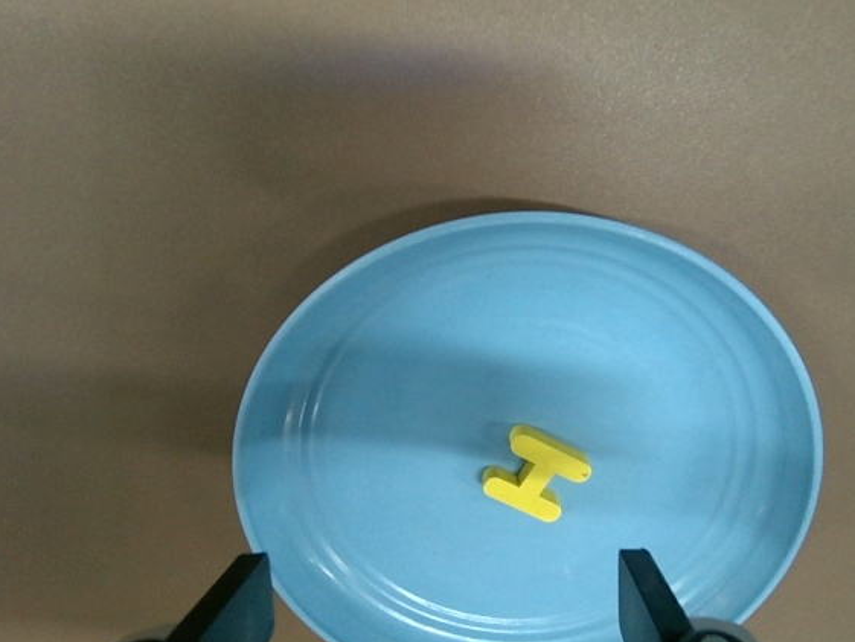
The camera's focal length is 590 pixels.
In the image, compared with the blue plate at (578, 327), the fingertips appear lower.
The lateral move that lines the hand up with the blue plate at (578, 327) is 1.7 inches right.
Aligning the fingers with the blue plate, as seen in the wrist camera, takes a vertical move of 2.4 inches up.
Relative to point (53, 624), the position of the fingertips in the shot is higher.
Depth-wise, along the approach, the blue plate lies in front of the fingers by 1.5 inches.
